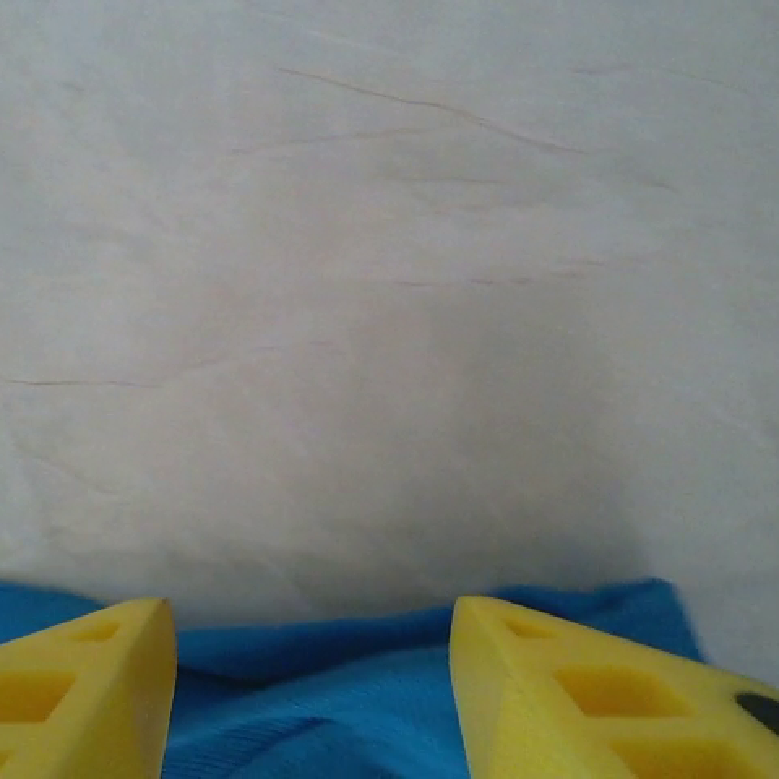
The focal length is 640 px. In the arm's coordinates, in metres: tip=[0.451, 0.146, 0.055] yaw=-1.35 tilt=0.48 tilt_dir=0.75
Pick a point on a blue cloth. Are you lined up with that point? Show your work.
Blue cloth: at (349, 697)
Where the gripper would land: (359, 554)
Gap right in the image ~ 0.000 m
Gap up in the image ~ -0.023 m
Image right, in the arm's axes = (cos(yaw), sin(yaw)) = (cos(-1.35), sin(-1.35)) = (0.219, -0.976)
Image up, in the arm's axes = (-sin(yaw), cos(yaw)) = (0.976, 0.219)
Move = gap right * image right + gap up * image up = 0.000 * (0.219, -0.976) + (-0.023) * (0.976, 0.219) = (-0.022, -0.005) m
Goal = tip + move = (0.451, 0.146) + (-0.022, -0.005) = (0.429, 0.141) m
Length of the move = sqrt((-0.022)**2 + (-0.005)**2) = 0.023 m
Lined up (within 0.02 m)? 0.023 >= 0.02, so no
